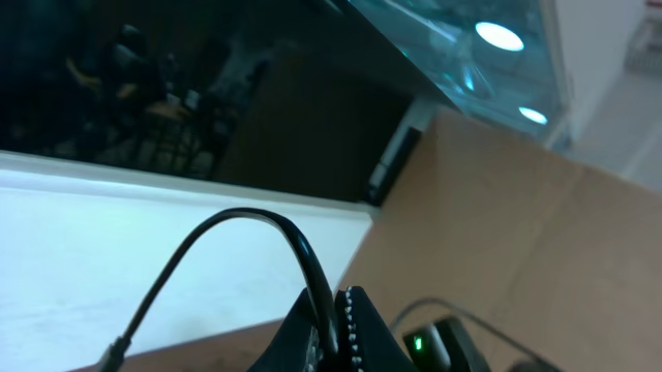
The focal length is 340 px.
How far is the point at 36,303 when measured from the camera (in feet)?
1.63

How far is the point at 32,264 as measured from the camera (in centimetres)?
46.7

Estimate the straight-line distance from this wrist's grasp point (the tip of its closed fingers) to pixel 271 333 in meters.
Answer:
0.93

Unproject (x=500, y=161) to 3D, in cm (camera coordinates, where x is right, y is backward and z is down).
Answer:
(44.2, -88.9, -6.5)

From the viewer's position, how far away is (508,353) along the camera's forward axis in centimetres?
82.6

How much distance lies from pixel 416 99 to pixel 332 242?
518 millimetres

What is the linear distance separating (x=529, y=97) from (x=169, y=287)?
317.8 cm

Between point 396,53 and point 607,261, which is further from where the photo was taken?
point 396,53

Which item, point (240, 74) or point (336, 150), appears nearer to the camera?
point (240, 74)

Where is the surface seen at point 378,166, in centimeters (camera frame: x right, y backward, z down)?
(14.3, -108.7, -6.3)

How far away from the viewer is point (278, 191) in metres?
0.84

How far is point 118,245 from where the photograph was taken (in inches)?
21.32

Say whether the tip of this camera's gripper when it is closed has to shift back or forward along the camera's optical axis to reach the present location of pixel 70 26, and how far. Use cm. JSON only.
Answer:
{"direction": "forward", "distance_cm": 34.8}

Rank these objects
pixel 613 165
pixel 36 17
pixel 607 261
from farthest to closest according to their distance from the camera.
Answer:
pixel 613 165, pixel 607 261, pixel 36 17

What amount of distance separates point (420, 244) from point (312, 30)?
2.127 feet

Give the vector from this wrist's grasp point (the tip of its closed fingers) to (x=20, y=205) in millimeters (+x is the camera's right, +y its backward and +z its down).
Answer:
(-400, -331, -10)

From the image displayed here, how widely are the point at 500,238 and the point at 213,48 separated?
796mm

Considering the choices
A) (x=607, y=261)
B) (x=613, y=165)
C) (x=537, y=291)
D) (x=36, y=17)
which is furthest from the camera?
(x=613, y=165)

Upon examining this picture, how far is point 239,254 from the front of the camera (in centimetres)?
74.8

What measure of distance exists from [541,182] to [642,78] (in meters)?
2.90

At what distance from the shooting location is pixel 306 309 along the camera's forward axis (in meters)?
0.08

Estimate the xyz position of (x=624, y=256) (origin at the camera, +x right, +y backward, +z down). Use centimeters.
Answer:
(63.5, -72.6, 15.4)

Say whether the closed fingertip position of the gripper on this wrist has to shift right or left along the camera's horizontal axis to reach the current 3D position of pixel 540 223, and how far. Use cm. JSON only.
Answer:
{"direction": "right", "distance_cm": 51.0}

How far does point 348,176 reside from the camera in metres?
1.00

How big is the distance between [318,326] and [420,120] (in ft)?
3.49

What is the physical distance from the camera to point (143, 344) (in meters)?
0.68

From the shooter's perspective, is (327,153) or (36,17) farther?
(327,153)
